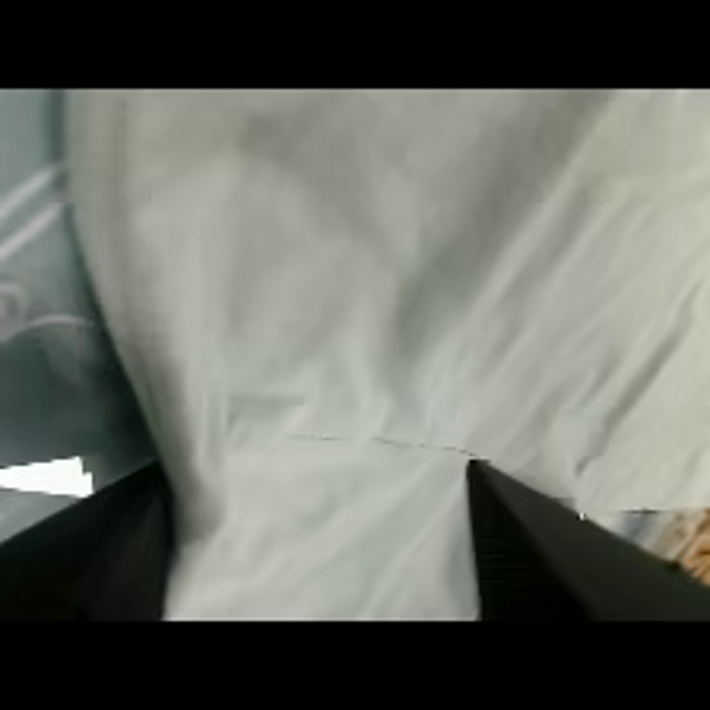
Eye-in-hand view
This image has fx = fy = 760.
Query: What depth would a depth sensor at the camera report for the point at (39, 201)?
Result: about 128 mm
Query: How distant is the point at (39, 201) from the point at (683, 248)?
Result: about 252 mm
Query: Give the 3D distance separating the point at (698, 213) and the point at (20, 312).
Result: about 252 mm
